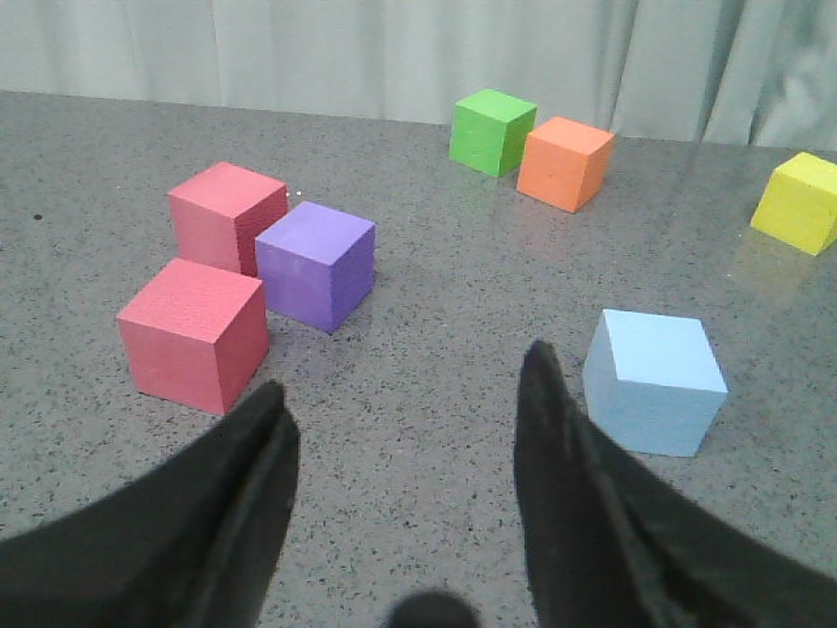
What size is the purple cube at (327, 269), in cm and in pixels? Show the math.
Real span ≈ 9.1 cm
Opposite edges: (256, 247), (372, 284)
Apparent span = sqrt((372 - 256)^2 + (284 - 247)^2) = 122 px
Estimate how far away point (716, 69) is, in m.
0.69
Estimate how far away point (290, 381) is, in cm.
41.1
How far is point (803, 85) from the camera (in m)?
0.71
